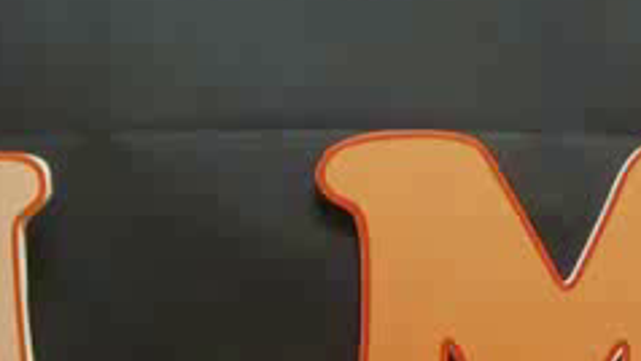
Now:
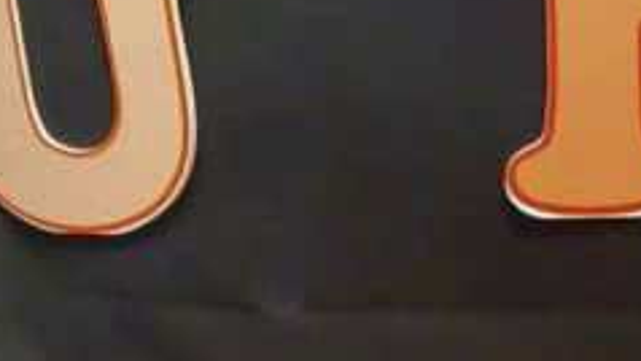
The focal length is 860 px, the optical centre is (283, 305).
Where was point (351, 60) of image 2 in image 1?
[178, 357]
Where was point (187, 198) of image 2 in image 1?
out of view
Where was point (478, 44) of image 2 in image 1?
[293, 348]
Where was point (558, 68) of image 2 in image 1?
out of view
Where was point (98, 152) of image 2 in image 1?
out of view
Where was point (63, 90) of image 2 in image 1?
out of view
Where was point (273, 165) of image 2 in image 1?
out of view
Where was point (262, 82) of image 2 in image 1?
out of view
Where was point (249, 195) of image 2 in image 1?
out of view
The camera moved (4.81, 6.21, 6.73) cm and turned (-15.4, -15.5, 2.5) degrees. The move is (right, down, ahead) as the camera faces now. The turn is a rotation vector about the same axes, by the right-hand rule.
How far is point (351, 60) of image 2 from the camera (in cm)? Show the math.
In image 1: (178, 357)
Lens distortion: too large to triangulate
Depth by eye ≈ 58.0 cm
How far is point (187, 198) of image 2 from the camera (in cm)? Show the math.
In image 1: out of view, so can't triangulate
Depth by eye ≈ 63.5 cm
